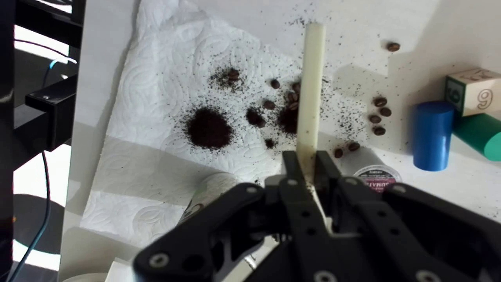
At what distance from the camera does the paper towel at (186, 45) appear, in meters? 0.255
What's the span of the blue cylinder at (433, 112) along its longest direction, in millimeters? 65
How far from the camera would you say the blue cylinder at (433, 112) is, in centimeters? 24.9
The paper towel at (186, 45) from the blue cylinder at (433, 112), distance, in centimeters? 22.3
